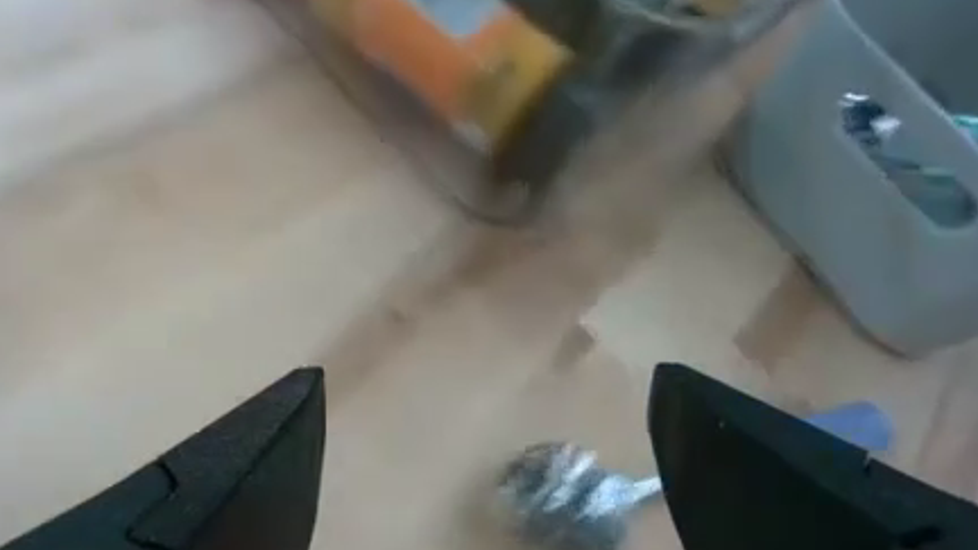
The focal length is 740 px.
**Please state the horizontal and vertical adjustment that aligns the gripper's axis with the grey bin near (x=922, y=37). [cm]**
right 24.4, up 3.9

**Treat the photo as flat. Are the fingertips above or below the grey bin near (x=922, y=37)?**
below

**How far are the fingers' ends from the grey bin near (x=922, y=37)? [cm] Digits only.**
38.3

